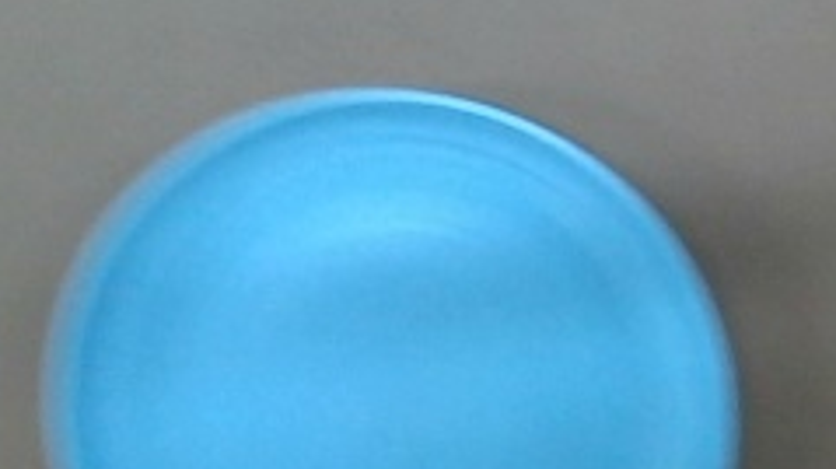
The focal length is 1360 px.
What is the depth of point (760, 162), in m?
0.405
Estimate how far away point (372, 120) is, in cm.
38.0
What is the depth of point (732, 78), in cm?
39.8
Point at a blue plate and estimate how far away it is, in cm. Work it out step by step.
Pixel: (390, 379)
Endpoints: (47, 413), (736, 413)
Span in pixels = 736 − 47 = 689 px
True span ≈ 20.1 cm
Depth = focal length × true span ÷ span in pixels = 1360 × 20.1 ÷ 689 = 39.7 cm
